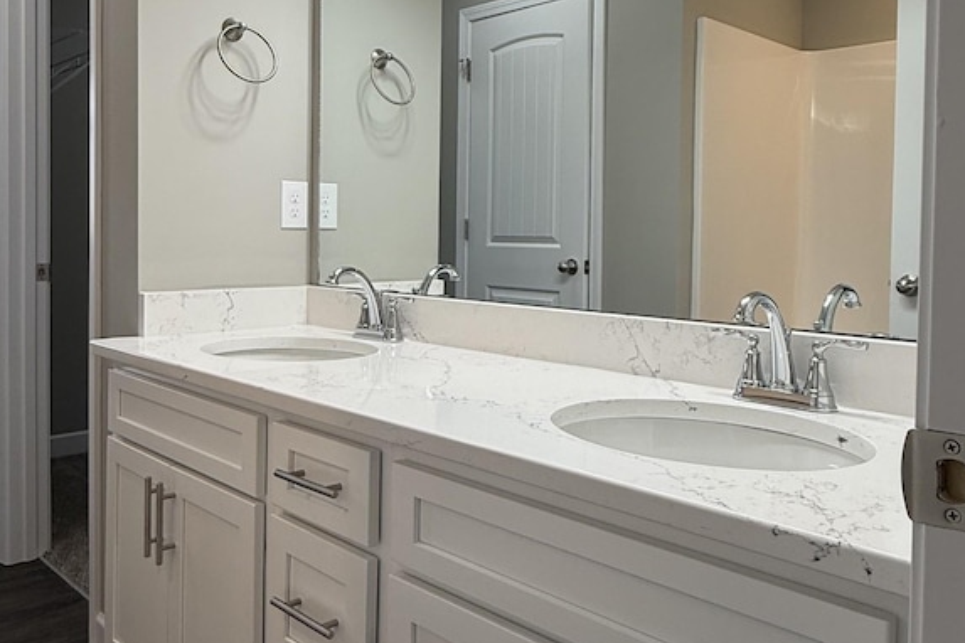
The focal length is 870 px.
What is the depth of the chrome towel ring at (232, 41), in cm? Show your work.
Edges: (244, 22), (244, 84)
Physical size ~ 15.9 cm
Size in pixels = 84 - 22 = 62 px
Depth = focal length * physical size / size in pixels = 870 * 15.9 / 62 = 223.1 cm
